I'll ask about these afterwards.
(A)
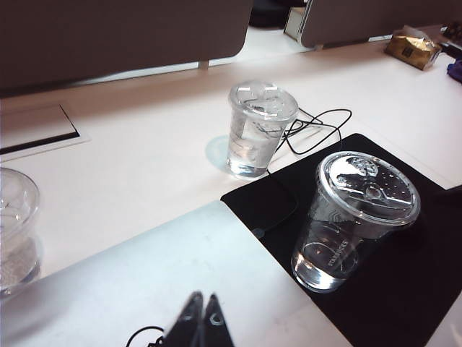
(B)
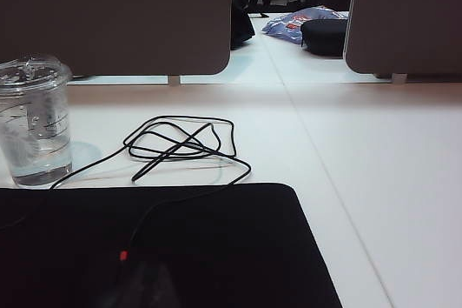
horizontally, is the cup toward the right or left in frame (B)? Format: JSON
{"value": "left"}
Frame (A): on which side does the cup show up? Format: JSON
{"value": "right"}
